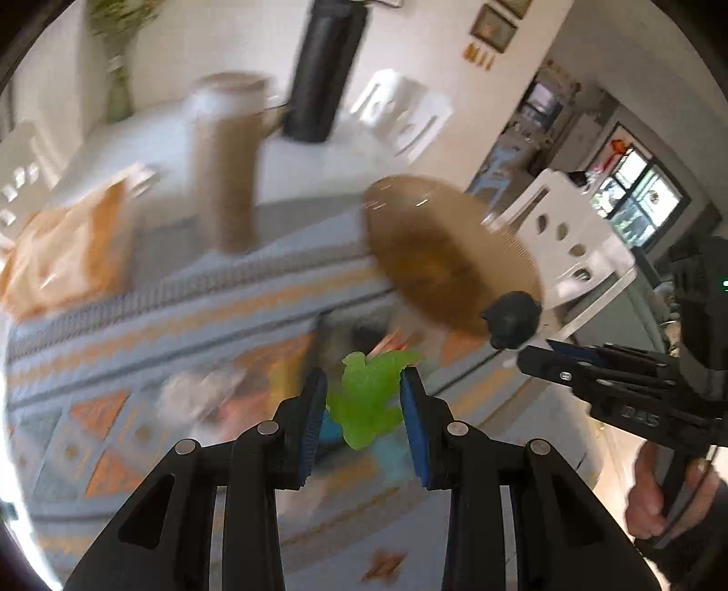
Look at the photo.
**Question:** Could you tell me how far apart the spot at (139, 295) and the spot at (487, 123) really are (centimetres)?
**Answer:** 166.5 centimetres

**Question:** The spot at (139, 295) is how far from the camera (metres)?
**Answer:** 0.231 metres

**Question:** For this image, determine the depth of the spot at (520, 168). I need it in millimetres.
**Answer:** 3745 millimetres

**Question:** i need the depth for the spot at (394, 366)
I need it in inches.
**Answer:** 4.9 inches

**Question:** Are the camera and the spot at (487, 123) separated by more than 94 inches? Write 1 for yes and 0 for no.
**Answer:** 0

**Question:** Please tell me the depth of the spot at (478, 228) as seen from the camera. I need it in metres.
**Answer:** 0.405 metres

